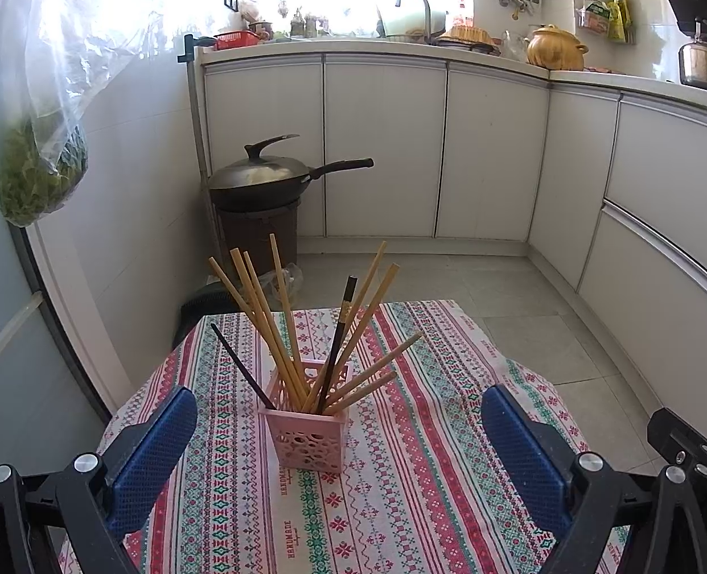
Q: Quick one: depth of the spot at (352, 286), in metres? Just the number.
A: 0.302
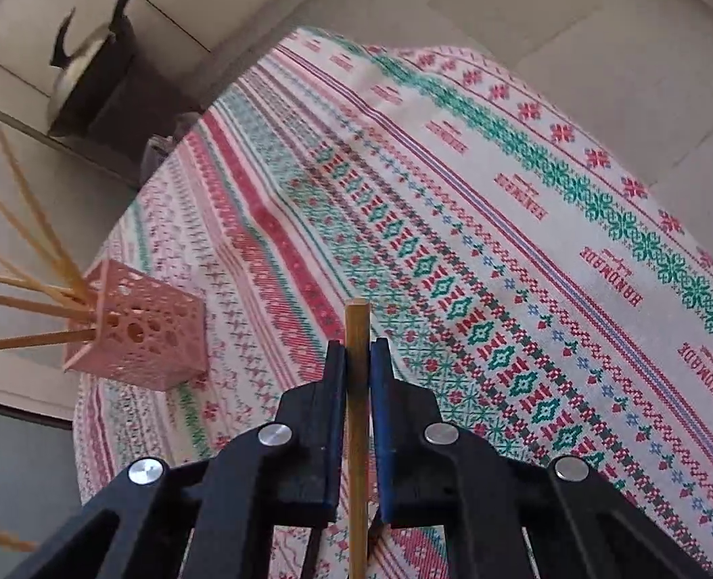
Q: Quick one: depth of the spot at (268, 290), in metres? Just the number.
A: 0.306
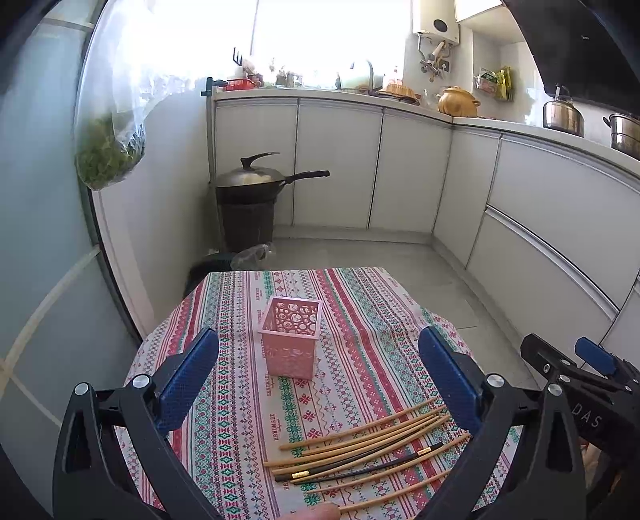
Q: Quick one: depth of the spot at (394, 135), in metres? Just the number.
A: 1.070
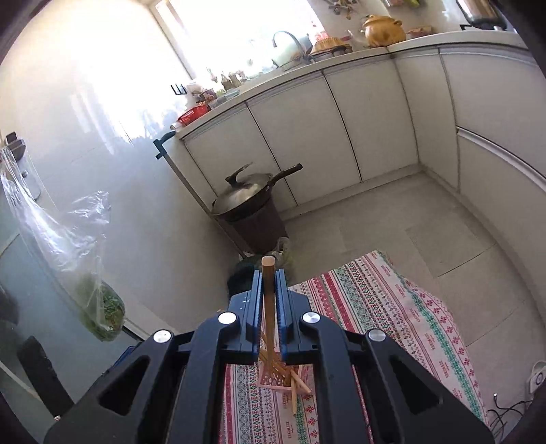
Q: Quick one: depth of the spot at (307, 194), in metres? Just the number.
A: 1.185
